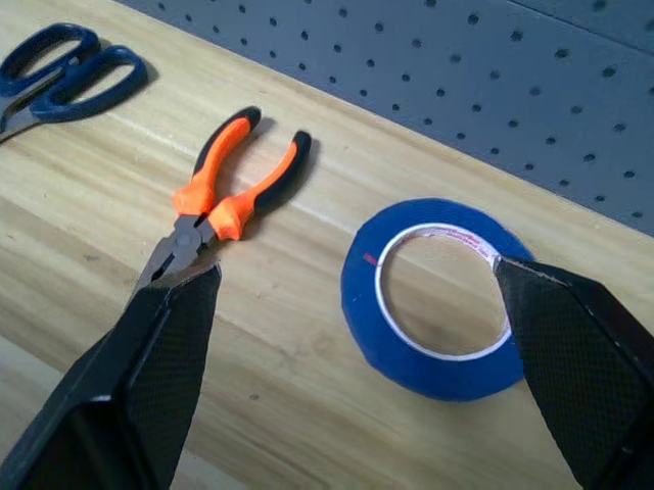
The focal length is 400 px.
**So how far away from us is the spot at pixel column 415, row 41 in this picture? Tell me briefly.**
The distance from the camera to the spot at pixel column 415, row 41 is 24.3 cm.

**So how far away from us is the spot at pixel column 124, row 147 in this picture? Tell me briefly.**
The distance from the camera to the spot at pixel column 124, row 147 is 25.4 cm.

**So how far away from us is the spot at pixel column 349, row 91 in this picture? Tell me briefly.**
The distance from the camera to the spot at pixel column 349, row 91 is 28.7 cm.

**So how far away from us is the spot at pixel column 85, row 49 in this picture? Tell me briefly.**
The distance from the camera to the spot at pixel column 85, row 49 is 27.9 cm.

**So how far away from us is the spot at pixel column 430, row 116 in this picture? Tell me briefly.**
The distance from the camera to the spot at pixel column 430, row 116 is 27.5 cm.

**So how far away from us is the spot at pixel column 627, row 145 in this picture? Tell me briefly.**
The distance from the camera to the spot at pixel column 627, row 145 is 23.1 cm.

